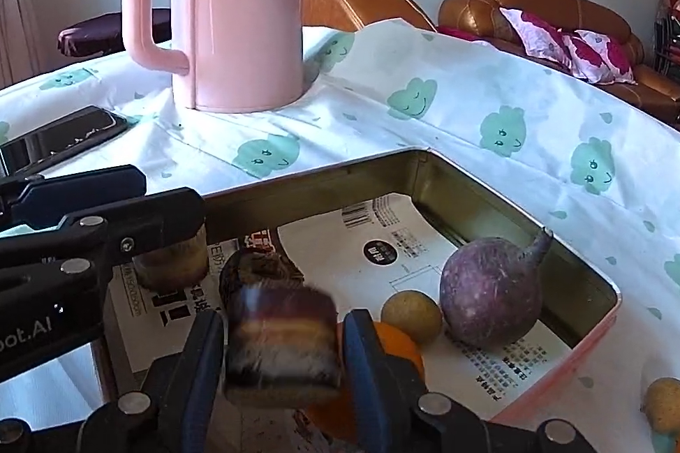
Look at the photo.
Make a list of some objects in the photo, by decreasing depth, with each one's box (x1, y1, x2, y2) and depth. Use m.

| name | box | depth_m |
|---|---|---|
| pink floral pillow | [576, 30, 635, 83] | 2.147 |
| pink floral pillow | [563, 31, 616, 84] | 1.987 |
| pink floral pillow | [499, 8, 572, 70] | 1.949 |
| small brown round fruit | [380, 290, 443, 346] | 0.172 |
| purple round vegetable | [440, 228, 553, 349] | 0.156 |
| orange fruit | [304, 322, 425, 443] | 0.131 |

